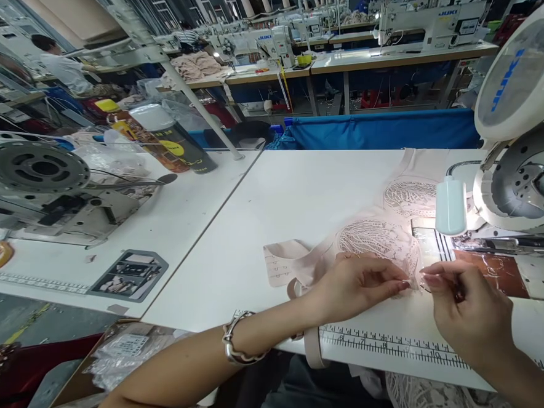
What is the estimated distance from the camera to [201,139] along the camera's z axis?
89.4 centimetres

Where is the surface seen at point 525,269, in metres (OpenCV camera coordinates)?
(0.349, 0.122, 0.183)

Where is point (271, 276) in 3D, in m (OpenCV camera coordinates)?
(0.001, 0.152, 0.309)

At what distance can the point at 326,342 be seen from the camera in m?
0.224

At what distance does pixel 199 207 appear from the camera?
19.65 inches

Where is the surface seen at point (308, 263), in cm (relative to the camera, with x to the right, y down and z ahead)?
(5.1, 11.0, 26.0)

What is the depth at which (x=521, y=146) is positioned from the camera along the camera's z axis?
12.5cm

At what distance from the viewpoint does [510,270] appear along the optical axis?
0.622 feet

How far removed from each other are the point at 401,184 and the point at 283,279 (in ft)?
1.061

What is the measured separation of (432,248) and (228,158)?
0.595 meters

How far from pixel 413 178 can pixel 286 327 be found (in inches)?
15.98

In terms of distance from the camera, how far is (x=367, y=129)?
651mm

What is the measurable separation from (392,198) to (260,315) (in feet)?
1.031

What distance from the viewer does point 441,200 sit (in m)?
0.176

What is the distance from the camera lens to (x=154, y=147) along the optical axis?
0.568 m

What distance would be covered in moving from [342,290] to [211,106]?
263.6cm

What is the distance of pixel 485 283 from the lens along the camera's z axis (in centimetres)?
12.7

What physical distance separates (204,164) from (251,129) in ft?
0.969
